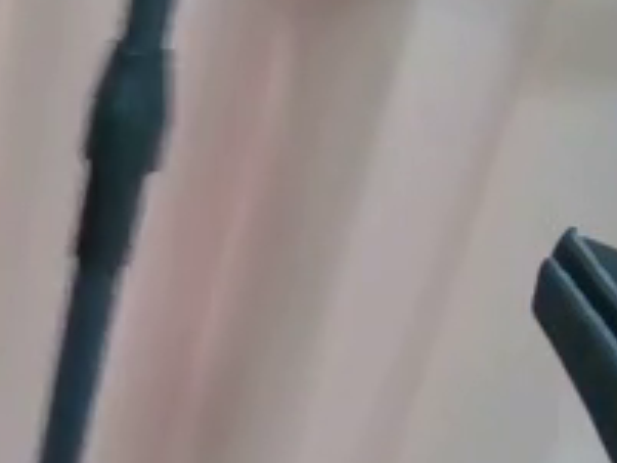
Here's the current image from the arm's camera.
Q: Does the gap between the lens and the surface at [280, 430] exceed 30 centimeters? True or false?
A: true
Q: how far away is the surface at [486, 332] from the camera in this shot
Measure in cm.
A: The depth is 71.5 centimeters.
Q: How much distance separates the camera from the surface at [351, 394], in cm?
A: Its depth is about 72.0 centimeters.
Q: How far does the camera sit from the surface at [394, 118], in cm?
A: 62.5 centimeters from the camera.
Q: Tell me if the surface at [299, 394] is beyond 110 centimeters from the camera. True or false?
A: false
